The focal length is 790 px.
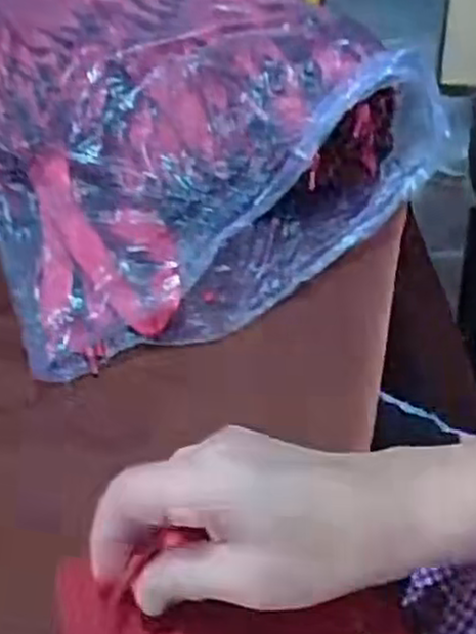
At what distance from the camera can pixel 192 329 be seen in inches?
17.92

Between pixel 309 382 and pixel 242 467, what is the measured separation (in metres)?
0.275

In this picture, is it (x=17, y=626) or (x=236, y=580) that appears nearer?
(x=236, y=580)

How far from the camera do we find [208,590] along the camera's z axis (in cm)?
29.9

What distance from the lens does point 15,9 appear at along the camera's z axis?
1.626 ft

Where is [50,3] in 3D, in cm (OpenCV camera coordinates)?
(-11.5, -19.2, 50.3)

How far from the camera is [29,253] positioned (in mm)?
486

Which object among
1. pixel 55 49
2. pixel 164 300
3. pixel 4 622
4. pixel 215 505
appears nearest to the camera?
pixel 215 505

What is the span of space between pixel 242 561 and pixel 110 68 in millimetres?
304

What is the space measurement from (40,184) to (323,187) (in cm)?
17.2

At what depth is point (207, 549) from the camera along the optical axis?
0.298 m

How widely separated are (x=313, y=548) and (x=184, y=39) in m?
0.319

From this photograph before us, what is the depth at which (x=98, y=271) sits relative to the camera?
450 millimetres

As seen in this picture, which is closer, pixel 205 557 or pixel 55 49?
pixel 205 557

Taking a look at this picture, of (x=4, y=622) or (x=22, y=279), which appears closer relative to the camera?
(x=22, y=279)

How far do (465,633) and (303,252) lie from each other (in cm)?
23.6

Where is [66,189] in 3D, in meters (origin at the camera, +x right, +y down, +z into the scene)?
(-0.099, -0.073, 0.465)

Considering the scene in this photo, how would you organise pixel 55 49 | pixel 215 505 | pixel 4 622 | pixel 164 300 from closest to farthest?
pixel 215 505 → pixel 164 300 → pixel 55 49 → pixel 4 622

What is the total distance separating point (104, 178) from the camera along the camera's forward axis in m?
0.451

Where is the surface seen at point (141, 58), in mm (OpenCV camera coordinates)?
(-56, -149, 470)

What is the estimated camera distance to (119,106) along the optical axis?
0.460m

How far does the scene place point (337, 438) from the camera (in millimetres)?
577

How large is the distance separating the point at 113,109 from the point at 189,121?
0.148 ft
